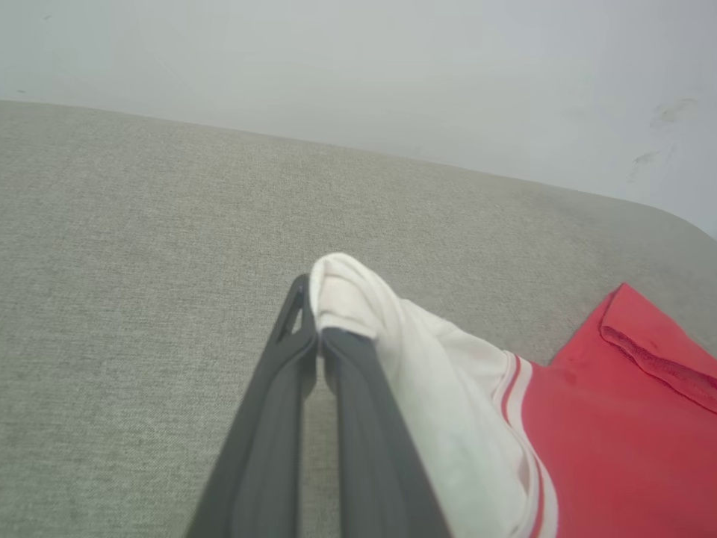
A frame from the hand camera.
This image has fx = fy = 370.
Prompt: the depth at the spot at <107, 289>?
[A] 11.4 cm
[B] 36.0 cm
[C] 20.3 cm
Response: [C] 20.3 cm

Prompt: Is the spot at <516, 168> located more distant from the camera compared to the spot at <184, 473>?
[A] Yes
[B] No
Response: [A] Yes

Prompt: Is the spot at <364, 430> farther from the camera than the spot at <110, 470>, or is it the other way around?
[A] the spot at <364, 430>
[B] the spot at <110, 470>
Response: [B] the spot at <110, 470>

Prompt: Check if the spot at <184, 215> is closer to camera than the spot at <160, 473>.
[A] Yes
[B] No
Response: [B] No

